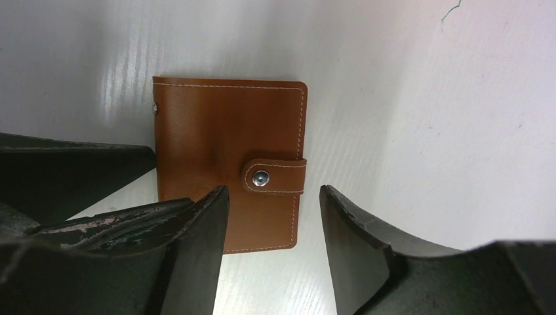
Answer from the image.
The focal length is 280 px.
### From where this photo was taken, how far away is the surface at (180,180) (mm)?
158 mm

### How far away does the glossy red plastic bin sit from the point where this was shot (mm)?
I don't see the glossy red plastic bin anywhere in the frame.

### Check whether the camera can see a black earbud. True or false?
false

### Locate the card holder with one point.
(226,141)

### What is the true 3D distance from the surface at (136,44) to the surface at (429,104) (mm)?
178 mm

